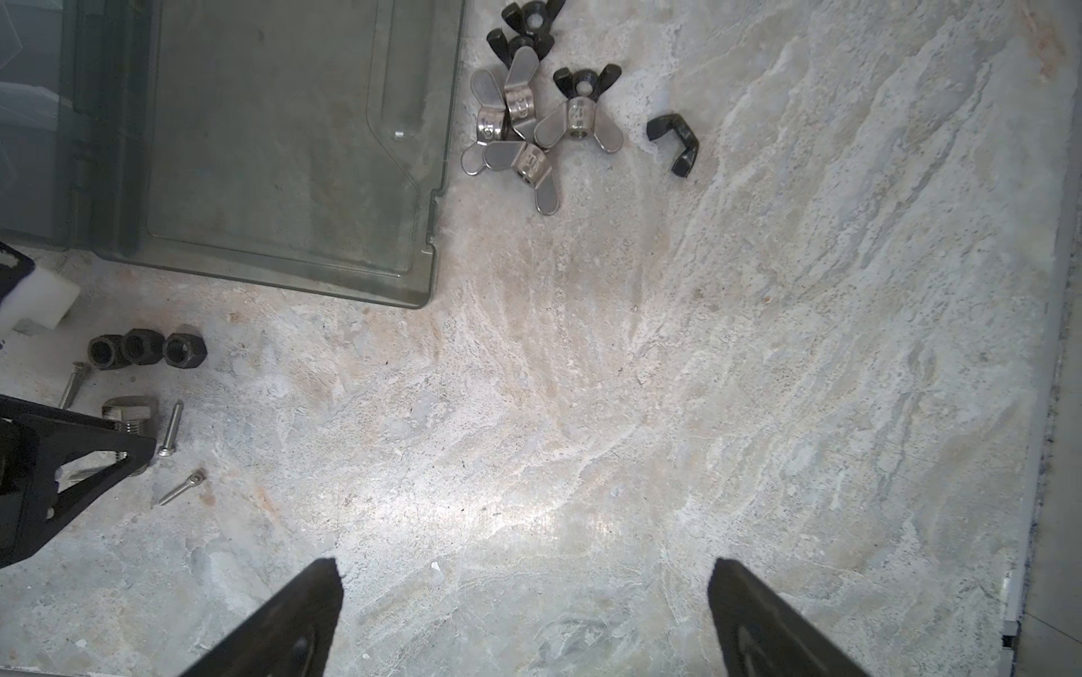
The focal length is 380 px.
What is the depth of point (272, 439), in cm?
26.8
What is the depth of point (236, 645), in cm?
6.7
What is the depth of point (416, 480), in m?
0.264
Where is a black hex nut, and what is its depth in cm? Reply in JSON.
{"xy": [141, 346], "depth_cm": 26.5}
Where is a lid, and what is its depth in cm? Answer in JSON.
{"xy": [253, 161], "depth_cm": 25.5}
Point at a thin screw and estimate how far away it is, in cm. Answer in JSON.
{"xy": [167, 447], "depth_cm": 26.9}
